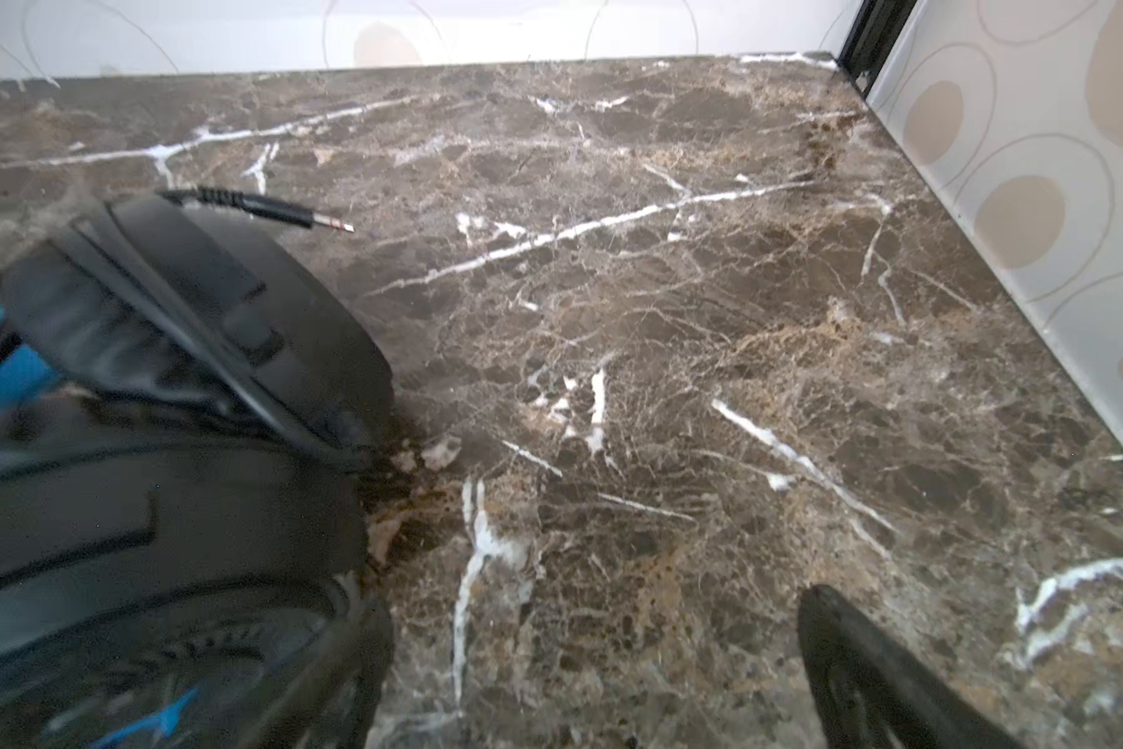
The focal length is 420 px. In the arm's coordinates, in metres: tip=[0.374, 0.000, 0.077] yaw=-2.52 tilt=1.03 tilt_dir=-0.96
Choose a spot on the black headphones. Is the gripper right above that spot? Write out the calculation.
Black headphones: at (163, 389)
Spot straight below the gripper: (592, 626)
Offset right in the picture ~ -0.098 m
Offset up in the picture ~ 0.040 m
Picture right, in the arm's axes = (cos(yaw), sin(yaw)) = (cos(-2.52), sin(-2.52)) = (-0.813, -0.582)
Picture up, in the arm's axes = (-sin(yaw), cos(yaw)) = (0.582, -0.813)
Move = offset right * picture right + offset up * picture up = -0.098 * (-0.813, -0.582) + 0.040 * (0.582, -0.813) = (0.103, 0.025) m
Target = tip + move = (0.374, 0.000) + (0.103, 0.025) = (0.477, 0.025) m
Distance to move = sqrt(0.103**2 + 0.025**2) = 0.106 m
Lined up (within 0.02 m)? 0.106 >= 0.02, so no
